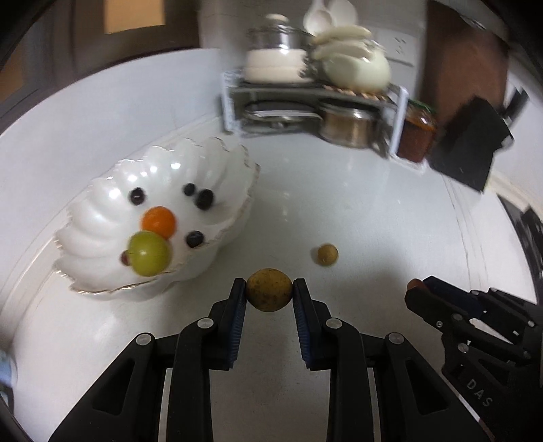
If the arm picks up the green grape-like fruit at pixel (149, 252) and sets it down on the brownish-yellow round fruit at pixel (268, 287), is its sideways motion in the image leftward? Answer: no
Rotate the picture 270 degrees clockwise. Does the green grape-like fruit at pixel (149, 252) end up below or above the brownish-yellow round fruit at pixel (268, 287)? Answer: below
